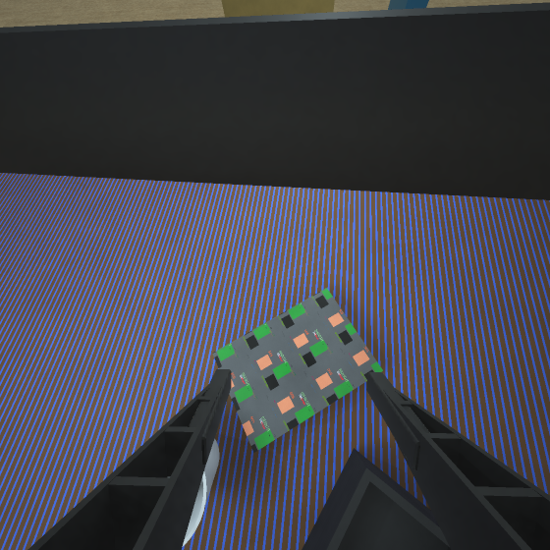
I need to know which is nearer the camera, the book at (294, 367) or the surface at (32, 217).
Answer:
book at (294, 367)
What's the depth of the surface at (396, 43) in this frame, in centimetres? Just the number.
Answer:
36.3
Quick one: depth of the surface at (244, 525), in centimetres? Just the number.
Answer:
25.6
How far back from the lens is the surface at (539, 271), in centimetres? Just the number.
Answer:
32.7
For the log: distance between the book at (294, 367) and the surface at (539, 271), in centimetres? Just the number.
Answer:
39.1
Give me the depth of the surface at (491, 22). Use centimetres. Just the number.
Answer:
32.8
